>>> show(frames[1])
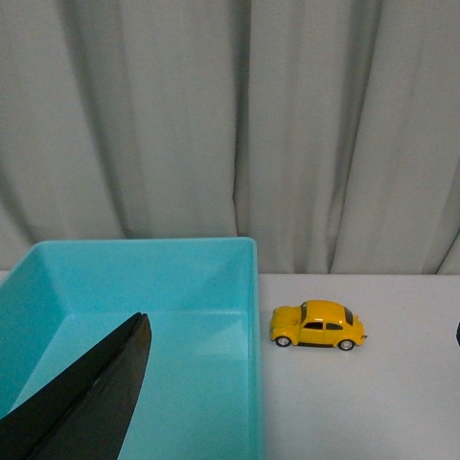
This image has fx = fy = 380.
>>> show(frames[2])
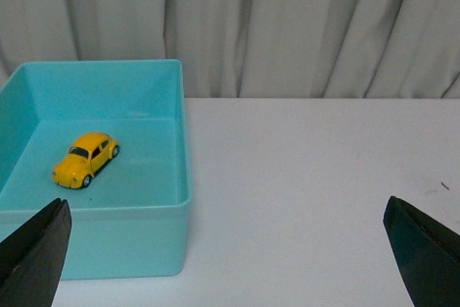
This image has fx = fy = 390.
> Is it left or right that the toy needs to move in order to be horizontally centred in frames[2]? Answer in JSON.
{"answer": "right"}
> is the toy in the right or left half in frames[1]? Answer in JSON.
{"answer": "right"}
